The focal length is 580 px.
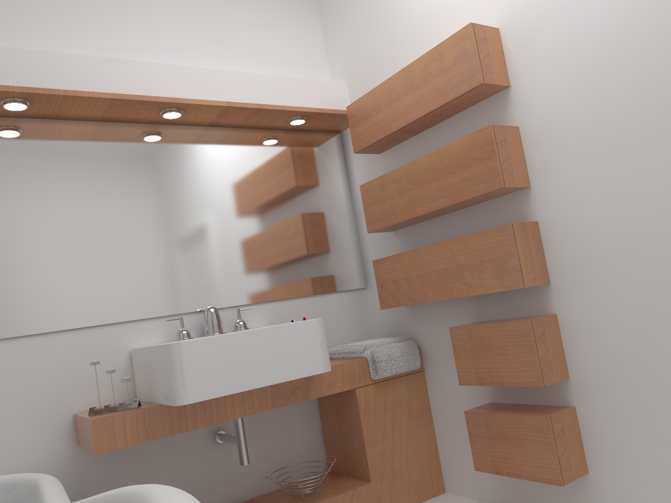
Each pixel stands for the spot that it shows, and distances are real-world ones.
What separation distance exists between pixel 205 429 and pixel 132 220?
3.22ft

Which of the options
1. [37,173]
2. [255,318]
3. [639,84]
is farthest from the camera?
[255,318]

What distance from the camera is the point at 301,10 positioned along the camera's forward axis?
129 inches

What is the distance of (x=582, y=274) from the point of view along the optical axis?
2107 mm

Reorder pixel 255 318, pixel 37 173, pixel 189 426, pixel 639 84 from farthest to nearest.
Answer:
pixel 255 318
pixel 37 173
pixel 189 426
pixel 639 84

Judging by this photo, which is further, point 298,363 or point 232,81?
point 232,81

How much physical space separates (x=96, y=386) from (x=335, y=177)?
160 cm

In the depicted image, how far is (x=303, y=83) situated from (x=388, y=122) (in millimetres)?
610

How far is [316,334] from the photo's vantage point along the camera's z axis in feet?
7.67

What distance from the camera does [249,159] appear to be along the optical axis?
115 inches

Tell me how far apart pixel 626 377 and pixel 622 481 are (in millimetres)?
378

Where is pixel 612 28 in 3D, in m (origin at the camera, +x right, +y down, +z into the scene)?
(0.93, -0.75, 1.95)

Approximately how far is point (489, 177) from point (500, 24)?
64cm

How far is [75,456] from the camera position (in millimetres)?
2280

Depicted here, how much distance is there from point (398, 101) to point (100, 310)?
5.16ft

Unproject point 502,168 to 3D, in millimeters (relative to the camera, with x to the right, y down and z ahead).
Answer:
(630, -312, 2187)

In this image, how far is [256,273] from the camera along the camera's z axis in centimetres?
284

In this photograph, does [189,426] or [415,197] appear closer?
[189,426]

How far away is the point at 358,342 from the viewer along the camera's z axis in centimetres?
297

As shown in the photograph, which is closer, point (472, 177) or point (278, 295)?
point (472, 177)

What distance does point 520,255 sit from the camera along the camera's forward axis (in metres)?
2.16

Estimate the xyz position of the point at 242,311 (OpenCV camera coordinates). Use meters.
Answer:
(-0.45, 0.29, 2.77)

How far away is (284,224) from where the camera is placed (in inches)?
117
